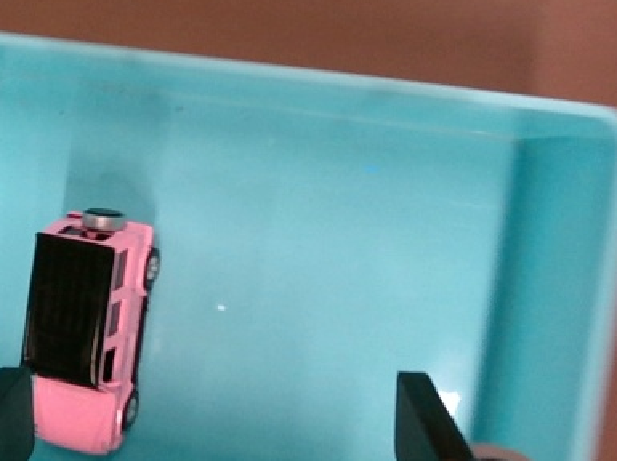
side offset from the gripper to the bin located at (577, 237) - right by 5.3 inches
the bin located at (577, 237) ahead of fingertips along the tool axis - 3.0 inches
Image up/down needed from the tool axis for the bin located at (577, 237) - up
